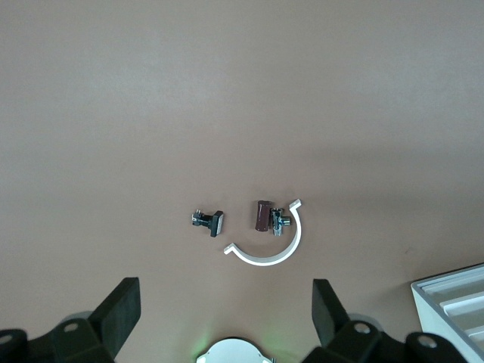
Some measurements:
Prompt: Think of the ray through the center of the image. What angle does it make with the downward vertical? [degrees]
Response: 13°

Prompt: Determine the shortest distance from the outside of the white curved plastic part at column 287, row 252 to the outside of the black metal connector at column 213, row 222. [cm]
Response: 3.8 centimetres

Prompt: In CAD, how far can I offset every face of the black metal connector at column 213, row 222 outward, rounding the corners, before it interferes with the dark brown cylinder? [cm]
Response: 7.1 centimetres

